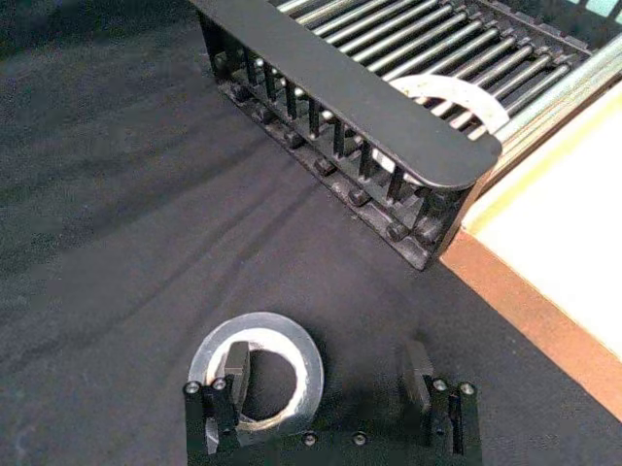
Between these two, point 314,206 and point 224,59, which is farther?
point 224,59

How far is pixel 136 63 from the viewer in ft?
1.054

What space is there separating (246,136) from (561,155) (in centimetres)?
21.3

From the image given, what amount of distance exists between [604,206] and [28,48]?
47.0cm

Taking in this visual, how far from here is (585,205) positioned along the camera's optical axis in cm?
23.1

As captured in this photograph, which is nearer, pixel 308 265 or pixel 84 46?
pixel 308 265

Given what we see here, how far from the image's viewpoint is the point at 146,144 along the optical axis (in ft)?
0.894

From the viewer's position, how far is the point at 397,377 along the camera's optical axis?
187 millimetres

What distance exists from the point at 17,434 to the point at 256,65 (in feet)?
0.824

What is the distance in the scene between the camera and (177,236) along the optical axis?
232 millimetres

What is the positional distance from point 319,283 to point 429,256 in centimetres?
6.1

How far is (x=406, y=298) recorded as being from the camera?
0.207 m

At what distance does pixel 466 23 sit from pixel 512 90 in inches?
3.43

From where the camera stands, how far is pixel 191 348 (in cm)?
19.7

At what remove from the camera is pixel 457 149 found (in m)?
0.144

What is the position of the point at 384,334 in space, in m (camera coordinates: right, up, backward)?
(0.037, -0.050, -0.198)

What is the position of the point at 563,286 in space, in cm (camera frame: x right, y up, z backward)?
(13.5, -2.6, -20.6)

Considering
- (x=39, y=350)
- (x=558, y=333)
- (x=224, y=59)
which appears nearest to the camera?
(x=558, y=333)

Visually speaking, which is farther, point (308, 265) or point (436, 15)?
point (436, 15)

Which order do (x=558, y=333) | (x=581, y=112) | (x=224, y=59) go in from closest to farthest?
1. (x=558, y=333)
2. (x=581, y=112)
3. (x=224, y=59)

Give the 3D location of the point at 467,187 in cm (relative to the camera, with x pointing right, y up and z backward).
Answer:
(5.6, 1.8, -13.8)

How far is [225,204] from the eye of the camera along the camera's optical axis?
243 mm

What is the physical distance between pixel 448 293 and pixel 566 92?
0.369ft
